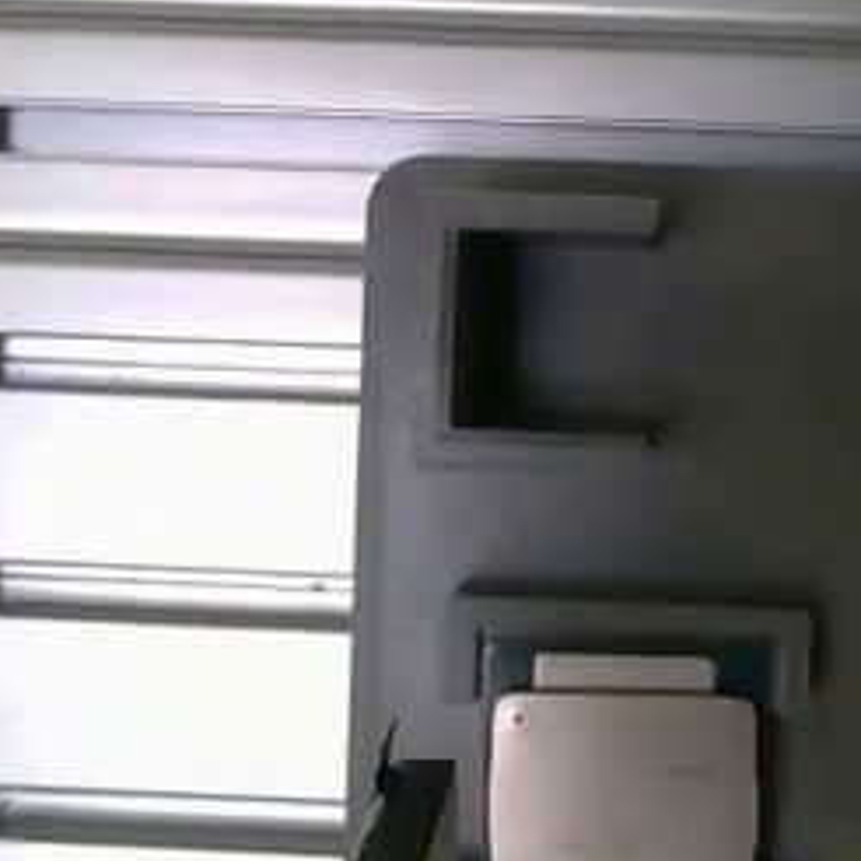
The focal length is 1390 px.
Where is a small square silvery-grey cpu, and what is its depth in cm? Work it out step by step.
Location: (621, 789)
Edge pixels: (488, 822), (757, 822)
Apparent size = 757 - 488 = 269 px
Actual size ≈ 4.2 cm
Depth = focal length · actual size / apparent size = 1390 · 4.2 / 269 = 21.7 cm
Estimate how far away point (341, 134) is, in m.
0.24
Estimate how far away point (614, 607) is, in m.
0.22
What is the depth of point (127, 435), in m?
0.24
